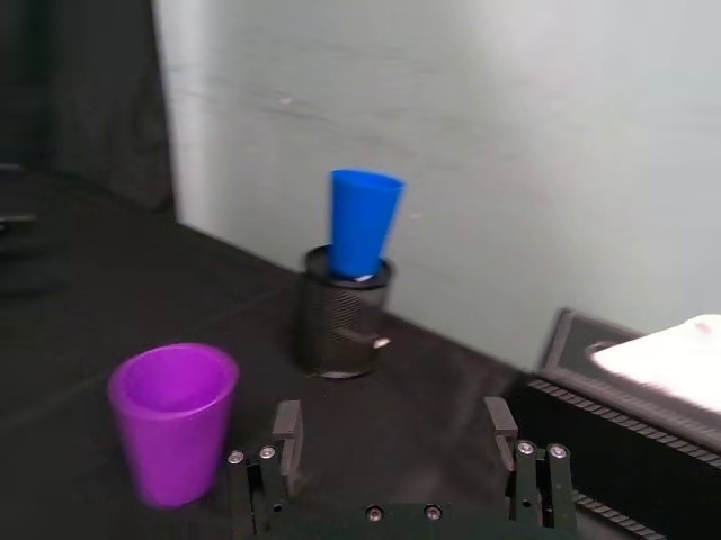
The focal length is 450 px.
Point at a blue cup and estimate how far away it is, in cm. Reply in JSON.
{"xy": [366, 196], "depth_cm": 34.5}
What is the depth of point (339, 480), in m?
0.30
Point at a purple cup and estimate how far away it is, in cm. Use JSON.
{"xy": [169, 393], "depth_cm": 27.6}
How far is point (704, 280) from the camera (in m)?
0.57
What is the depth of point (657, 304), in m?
0.61
